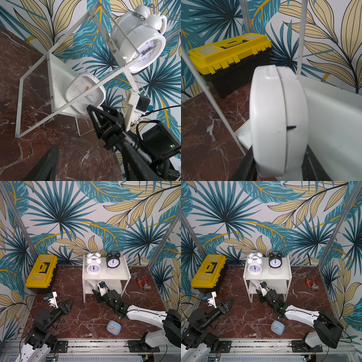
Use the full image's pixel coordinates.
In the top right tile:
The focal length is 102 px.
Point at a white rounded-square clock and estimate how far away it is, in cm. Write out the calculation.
Location: (278, 117)
Opposite edges: (250, 123), (308, 118)
Size in pixels = √((308 − 250)² + (123 − 118)²) = 58 px
Physical size ≈ 3.7 cm
Depth = focal length × physical size / size in pixels = 102 × 3.7 / 58 = 6.5 cm
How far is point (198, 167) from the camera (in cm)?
26.7
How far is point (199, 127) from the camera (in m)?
0.36
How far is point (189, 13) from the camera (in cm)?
43.1
